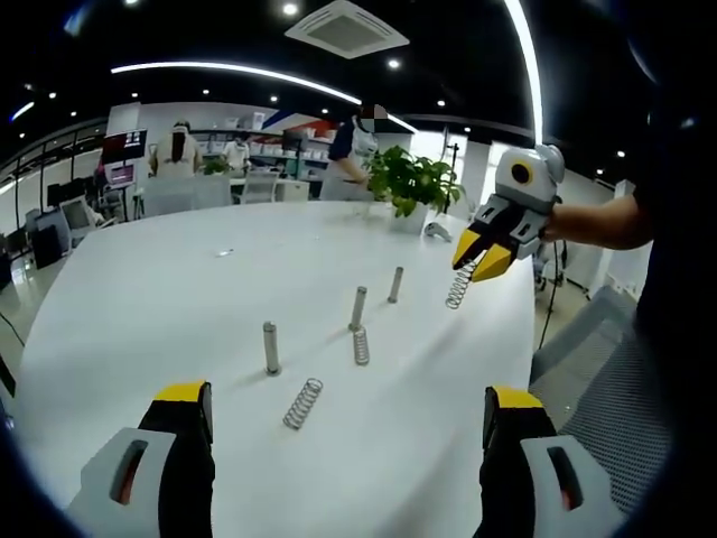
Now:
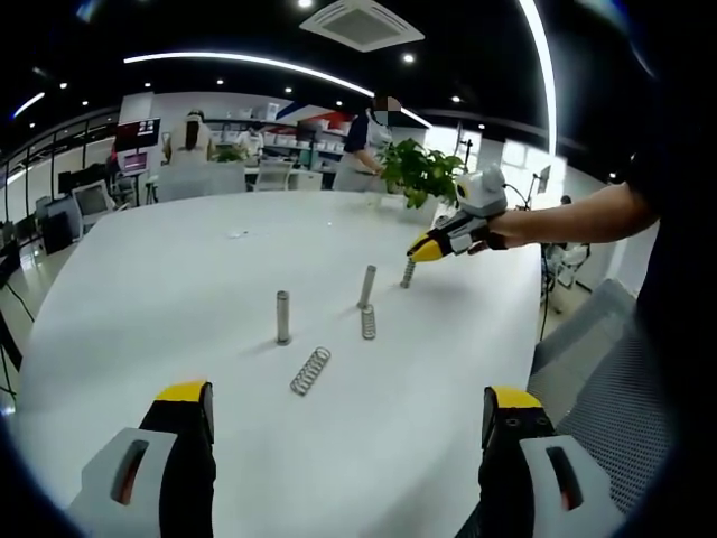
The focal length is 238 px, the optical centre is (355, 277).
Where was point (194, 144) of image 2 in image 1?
[180, 155]
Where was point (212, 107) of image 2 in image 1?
[198, 117]
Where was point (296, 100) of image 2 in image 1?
[281, 108]
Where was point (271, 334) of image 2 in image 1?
[261, 365]
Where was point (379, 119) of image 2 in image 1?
[365, 126]
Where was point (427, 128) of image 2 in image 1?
[412, 133]
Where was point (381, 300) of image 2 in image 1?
[372, 320]
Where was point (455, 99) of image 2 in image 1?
[440, 103]
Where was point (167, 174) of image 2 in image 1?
[154, 186]
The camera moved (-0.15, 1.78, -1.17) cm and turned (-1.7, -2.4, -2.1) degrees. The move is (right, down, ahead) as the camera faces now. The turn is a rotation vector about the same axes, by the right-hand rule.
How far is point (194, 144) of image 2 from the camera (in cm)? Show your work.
Same point in image 1: (180, 155)
Lens distortion: too large to triangulate
Depth by eye ≈ 151.2 cm
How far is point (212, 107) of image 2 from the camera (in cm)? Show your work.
Same point in image 1: (198, 117)
Lens distortion: too large to triangulate
Depth by eye ≈ 302.0 cm
